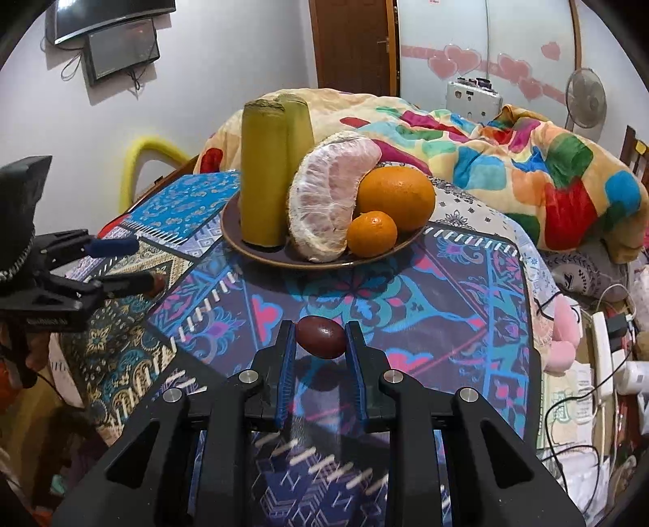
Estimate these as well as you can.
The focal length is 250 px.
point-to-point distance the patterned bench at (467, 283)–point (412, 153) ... 14 inches
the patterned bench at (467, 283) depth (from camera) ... 6 inches
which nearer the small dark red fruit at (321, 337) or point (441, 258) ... The small dark red fruit at (321, 337)
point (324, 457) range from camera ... 4 inches
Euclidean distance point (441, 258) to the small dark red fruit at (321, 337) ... 5 inches
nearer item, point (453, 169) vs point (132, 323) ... Point (132, 323)
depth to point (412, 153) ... 17 inches
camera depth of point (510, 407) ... 4 inches
